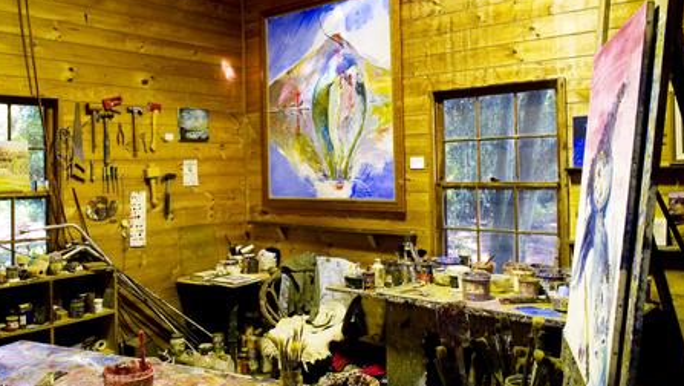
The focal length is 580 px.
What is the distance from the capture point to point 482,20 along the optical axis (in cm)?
445

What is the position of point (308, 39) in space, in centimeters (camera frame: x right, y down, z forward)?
(-31, -141, 527)

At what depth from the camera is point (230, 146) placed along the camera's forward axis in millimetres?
5576

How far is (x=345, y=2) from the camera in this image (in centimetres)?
505

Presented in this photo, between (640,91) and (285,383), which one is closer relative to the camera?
(640,91)

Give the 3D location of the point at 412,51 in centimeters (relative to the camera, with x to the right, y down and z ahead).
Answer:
(56, -115, 474)

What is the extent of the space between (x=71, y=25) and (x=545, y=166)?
3668 mm

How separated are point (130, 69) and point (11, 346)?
8.94 feet

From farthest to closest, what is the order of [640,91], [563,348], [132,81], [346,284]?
[132,81]
[346,284]
[563,348]
[640,91]

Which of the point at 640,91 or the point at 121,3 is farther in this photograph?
the point at 121,3

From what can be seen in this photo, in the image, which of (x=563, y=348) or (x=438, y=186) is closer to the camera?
(x=563, y=348)

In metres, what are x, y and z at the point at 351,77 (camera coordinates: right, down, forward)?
(0.07, -1.00, 5.00)

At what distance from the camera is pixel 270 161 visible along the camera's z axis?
5.54m

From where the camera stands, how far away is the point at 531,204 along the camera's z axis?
4.33 m

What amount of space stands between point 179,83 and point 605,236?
431cm

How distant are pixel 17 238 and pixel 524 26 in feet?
12.8

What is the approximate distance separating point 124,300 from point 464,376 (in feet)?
11.4

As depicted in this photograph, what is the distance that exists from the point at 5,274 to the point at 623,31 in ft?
11.7

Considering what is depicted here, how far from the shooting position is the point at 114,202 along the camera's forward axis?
14.6 ft

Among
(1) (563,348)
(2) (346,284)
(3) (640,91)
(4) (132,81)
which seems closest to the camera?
(3) (640,91)

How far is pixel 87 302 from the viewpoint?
13.0 ft

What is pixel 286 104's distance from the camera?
540 centimetres

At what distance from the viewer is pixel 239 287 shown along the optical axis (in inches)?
185
